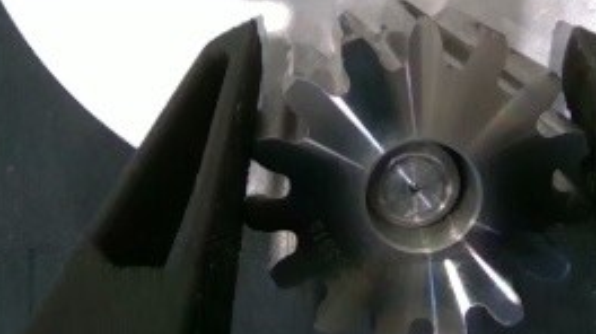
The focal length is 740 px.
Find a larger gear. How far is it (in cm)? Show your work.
Location: (414, 206)
Edge pixels: (255, 153), (571, 218)
Apparent size = √((571 − 255)² + (218 − 153)²) = 323 px
Actual size ≈ 4.7 cm
Depth = focal length × actual size ÷ apparent size = 740 × 4.7 ÷ 323 = 10.8 cm
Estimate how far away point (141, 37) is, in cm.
13.1
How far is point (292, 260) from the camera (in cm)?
10.8
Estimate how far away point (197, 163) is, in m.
0.096
